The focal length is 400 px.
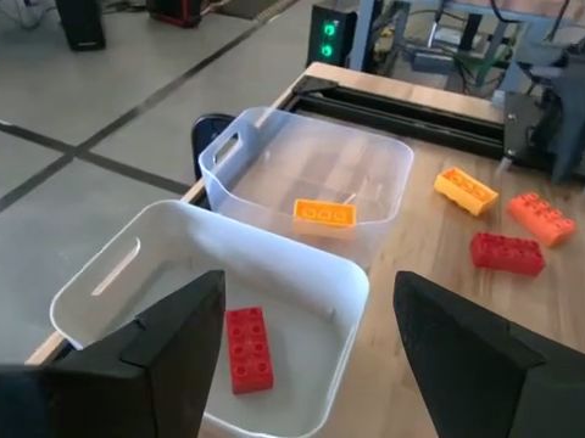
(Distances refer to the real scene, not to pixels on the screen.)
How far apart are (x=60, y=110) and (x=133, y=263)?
7.467 ft

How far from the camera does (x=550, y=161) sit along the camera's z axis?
0.513 meters

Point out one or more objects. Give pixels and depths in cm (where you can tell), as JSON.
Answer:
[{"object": "orange block", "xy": [323, 213]}, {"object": "red block", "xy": [249, 348], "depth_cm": 30.0}]

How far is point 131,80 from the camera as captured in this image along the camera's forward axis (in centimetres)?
245.1

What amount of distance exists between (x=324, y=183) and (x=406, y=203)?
0.100 meters

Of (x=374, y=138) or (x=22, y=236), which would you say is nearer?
(x=374, y=138)

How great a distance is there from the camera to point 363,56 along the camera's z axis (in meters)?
1.508

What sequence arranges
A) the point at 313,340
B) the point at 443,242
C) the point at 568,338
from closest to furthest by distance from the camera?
1. the point at 313,340
2. the point at 568,338
3. the point at 443,242

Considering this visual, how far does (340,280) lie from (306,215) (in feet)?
0.413

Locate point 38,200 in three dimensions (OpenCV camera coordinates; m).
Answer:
(-1.085, -0.081, 1.643)

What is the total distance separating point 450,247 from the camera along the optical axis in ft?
1.390

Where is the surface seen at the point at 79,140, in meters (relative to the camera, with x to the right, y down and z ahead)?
(-1.081, -0.400, 1.968)

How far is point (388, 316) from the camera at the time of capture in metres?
0.356

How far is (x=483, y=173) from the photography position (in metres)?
0.526

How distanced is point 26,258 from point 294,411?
149.9 centimetres

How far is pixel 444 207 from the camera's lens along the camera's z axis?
470 mm

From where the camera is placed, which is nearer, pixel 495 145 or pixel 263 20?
pixel 495 145

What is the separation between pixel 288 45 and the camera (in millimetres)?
2994
